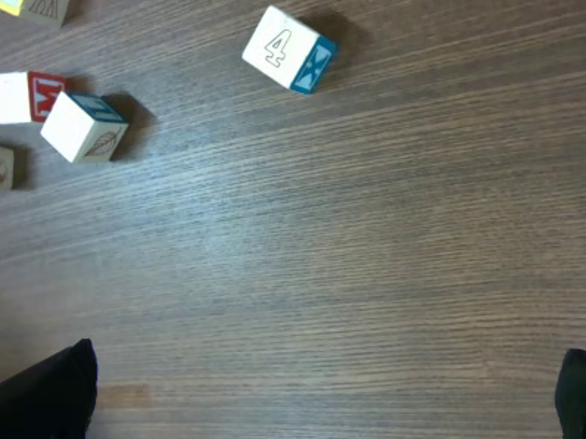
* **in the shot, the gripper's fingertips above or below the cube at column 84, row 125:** below
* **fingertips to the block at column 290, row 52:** 171 mm
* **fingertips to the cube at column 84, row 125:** 234 mm
